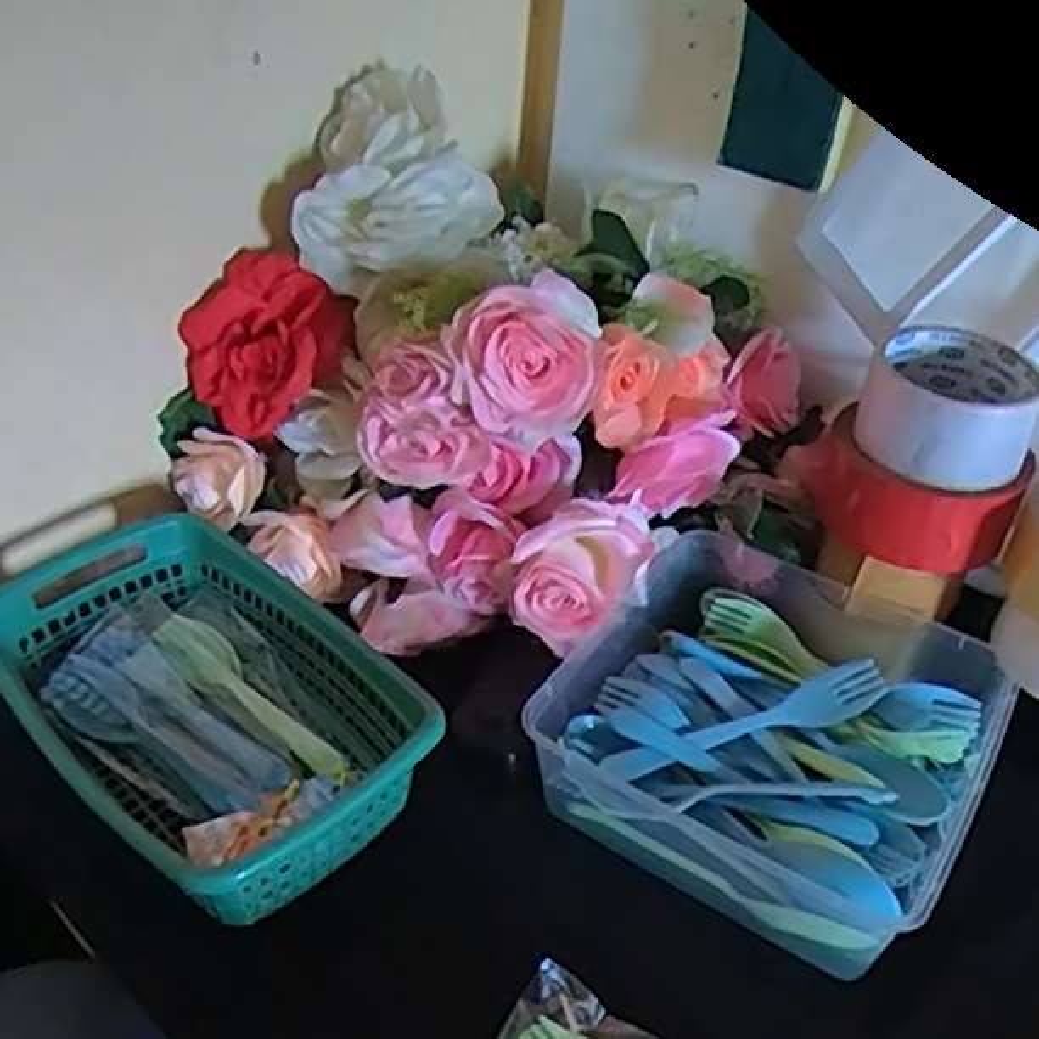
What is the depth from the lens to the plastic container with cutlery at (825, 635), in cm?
54.8
